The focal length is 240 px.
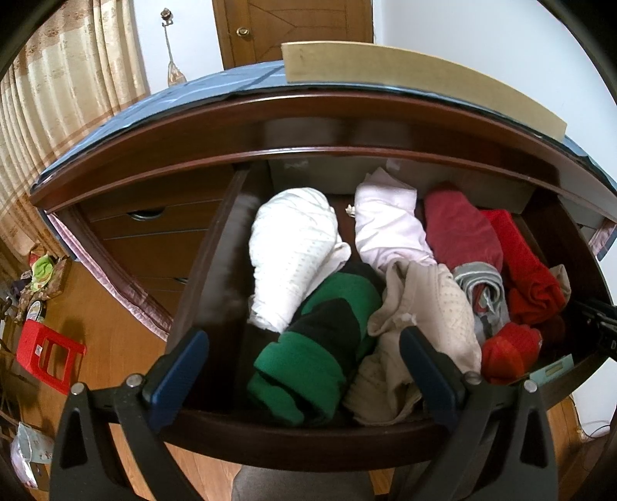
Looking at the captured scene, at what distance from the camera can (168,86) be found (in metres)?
0.841

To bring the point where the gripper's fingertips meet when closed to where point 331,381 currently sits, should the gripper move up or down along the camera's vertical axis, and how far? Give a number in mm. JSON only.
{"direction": "down", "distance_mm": 27}

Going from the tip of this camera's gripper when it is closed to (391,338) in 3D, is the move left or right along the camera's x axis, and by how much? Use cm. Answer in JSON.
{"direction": "right", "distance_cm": 5.4}

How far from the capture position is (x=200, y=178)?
0.723ft

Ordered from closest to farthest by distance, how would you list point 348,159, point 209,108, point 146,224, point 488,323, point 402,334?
1. point 402,334
2. point 209,108
3. point 488,323
4. point 348,159
5. point 146,224

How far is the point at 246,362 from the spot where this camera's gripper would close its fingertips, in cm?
6.0

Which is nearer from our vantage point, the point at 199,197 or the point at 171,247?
the point at 199,197

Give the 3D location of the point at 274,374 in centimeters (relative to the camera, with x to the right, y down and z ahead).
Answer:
(-1.4, 5.6, 11.0)

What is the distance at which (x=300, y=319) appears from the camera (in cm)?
14.5

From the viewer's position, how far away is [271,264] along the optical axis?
0.169 m

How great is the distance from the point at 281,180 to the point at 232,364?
20.6 centimetres

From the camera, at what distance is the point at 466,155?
0.148m

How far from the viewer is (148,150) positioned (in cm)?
15.0

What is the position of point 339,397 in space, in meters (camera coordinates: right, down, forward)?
(0.020, 0.073, 0.114)

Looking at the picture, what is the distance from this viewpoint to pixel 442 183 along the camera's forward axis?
240 mm

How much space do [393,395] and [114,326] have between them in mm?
1253

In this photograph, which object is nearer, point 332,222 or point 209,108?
point 209,108

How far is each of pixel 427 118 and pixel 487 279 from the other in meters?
0.127

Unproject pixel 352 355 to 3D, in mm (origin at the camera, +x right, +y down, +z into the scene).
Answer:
(29, 55, 133)

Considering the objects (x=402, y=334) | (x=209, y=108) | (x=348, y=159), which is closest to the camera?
(x=402, y=334)

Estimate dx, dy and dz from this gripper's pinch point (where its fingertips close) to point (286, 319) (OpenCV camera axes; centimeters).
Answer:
(-1.1, 0.2, 2.3)

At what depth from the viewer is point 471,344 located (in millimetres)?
119

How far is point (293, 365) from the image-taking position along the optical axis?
114 millimetres

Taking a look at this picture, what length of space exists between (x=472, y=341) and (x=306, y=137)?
7.20 inches

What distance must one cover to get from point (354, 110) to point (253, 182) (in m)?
0.115

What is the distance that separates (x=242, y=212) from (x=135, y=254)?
0.996 feet

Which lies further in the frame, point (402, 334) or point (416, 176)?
point (416, 176)
